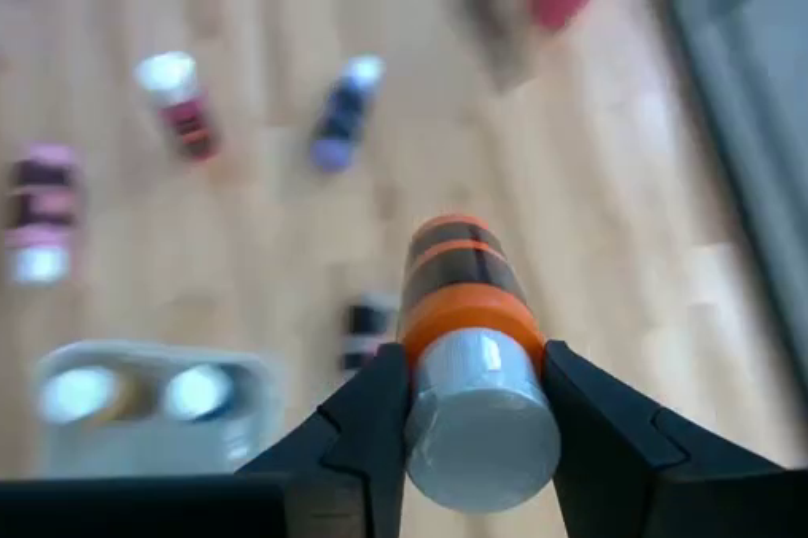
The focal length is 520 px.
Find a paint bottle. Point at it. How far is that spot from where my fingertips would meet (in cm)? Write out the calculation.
Where the fingertips would meet: at (485, 370), depth ≈ 10.9 cm
Paint bottle: at (167, 72), depth ≈ 33.6 cm
Ahead = object depth − fingertip depth = 33.6 − 10.9 = 22.7 cm
Right of the fingertips ≈ -18.5 cm
Down from the fingertips ≈ -15.6 cm
Distance = √(ahead² + right² + down²) = √(22.7² + (-18.5)² + (-15.6)²) = 33.2 cm
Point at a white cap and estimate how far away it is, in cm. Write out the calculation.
Position in the image: (481, 427)
Edges: (482, 328), (482, 511)
Size in the image = 511 − 328 = 183 px
Real size ≈ 3.2 cm
Depth = focal length × real size ÷ size in the image = 520 × 3.2 ÷ 183 = 9.1 cm
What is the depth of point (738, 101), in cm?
152.5
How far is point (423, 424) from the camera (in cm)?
8.4
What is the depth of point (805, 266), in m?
1.411
